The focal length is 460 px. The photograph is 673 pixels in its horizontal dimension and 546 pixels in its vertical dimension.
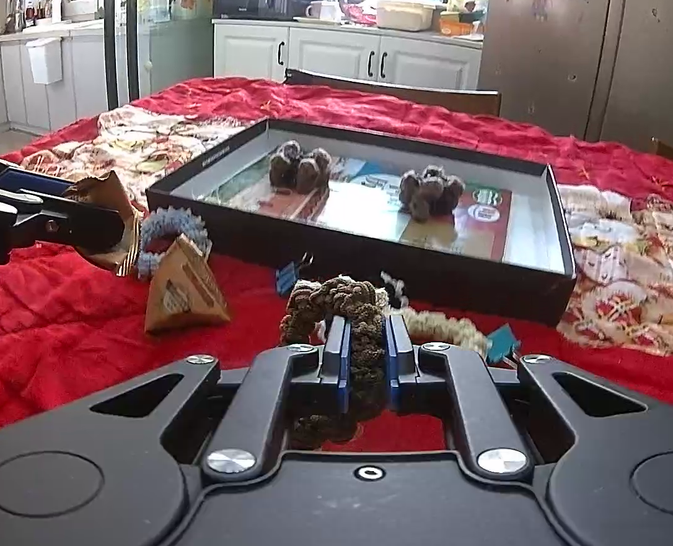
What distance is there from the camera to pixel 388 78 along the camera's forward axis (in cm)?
183.9

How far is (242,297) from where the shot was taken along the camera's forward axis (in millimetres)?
302

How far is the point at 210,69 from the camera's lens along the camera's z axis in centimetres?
224.9

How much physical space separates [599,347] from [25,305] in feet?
1.27

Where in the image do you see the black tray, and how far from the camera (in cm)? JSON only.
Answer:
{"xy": [371, 258], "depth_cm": 30.1}

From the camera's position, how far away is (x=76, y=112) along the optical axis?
250.9 cm

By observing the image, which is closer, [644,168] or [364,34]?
[644,168]

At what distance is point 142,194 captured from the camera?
1.361 ft

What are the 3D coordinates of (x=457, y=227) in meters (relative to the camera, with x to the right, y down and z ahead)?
(0.102, -0.038, 0.380)

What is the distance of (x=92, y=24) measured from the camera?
2.22m

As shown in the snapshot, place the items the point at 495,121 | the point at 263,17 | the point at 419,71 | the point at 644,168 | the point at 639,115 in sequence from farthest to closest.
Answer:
the point at 263,17
the point at 419,71
the point at 639,115
the point at 495,121
the point at 644,168

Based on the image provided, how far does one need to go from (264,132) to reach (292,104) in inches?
7.56

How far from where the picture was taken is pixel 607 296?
0.31 meters

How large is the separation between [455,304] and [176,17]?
7.402 feet

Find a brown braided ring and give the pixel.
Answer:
[334, 307]

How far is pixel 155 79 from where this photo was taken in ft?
6.59

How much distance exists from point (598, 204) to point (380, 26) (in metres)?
1.72

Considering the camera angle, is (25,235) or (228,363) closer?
(25,235)

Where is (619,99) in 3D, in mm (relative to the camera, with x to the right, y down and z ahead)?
(906, -535, 1203)
